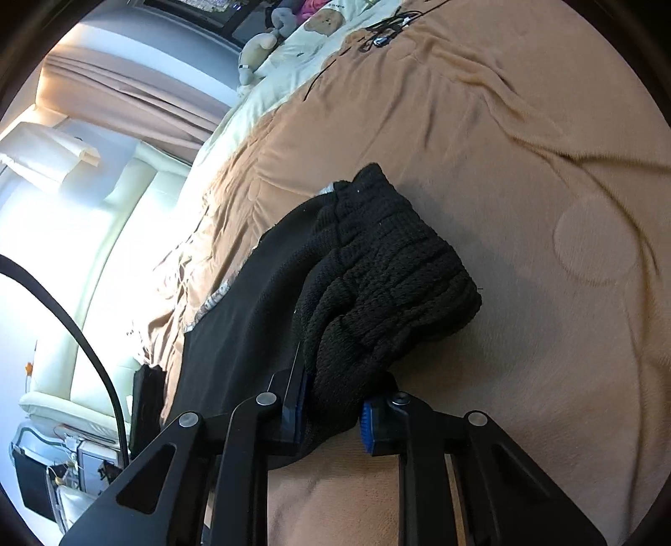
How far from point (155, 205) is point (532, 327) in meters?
1.702

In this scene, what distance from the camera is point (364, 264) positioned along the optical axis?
0.371 feet

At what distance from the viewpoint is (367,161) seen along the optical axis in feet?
0.818

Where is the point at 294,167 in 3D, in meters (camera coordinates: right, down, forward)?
(-0.053, -0.178, 0.371)

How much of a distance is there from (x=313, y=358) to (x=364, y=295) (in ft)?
0.103

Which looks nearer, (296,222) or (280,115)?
(296,222)

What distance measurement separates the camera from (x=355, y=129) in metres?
0.287

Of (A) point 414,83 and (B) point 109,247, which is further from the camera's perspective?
(B) point 109,247

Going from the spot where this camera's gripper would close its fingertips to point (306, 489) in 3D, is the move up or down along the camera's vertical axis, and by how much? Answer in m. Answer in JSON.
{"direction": "down", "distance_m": 0.102}

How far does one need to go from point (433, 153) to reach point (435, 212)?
0.061 meters

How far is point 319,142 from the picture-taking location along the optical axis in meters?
0.341

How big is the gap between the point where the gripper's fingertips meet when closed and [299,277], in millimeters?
57

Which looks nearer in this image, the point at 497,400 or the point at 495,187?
the point at 497,400

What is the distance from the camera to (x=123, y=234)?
108.3 centimetres

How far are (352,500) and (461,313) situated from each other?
0.406ft

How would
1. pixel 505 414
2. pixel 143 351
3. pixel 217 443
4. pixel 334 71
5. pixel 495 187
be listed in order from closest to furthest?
pixel 217 443 → pixel 505 414 → pixel 495 187 → pixel 334 71 → pixel 143 351

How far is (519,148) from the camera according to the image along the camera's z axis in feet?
0.410

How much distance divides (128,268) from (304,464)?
1.337 meters

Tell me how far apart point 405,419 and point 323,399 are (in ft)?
0.112

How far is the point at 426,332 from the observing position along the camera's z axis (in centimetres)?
9.4

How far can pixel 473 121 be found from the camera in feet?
0.526

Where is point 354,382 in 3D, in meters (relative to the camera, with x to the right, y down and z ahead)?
(0.008, 0.033, 0.091)

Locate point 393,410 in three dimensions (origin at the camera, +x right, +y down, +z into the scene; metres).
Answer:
(0.020, 0.038, 0.077)

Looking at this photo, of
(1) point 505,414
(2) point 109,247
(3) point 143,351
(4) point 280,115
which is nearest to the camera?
(1) point 505,414

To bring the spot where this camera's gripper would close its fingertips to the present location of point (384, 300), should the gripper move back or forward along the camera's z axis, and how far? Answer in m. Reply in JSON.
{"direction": "back", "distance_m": 0.031}

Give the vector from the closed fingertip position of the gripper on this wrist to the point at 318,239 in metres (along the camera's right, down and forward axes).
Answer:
(-0.008, -0.064, 0.022)

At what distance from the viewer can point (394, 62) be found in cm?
26.1
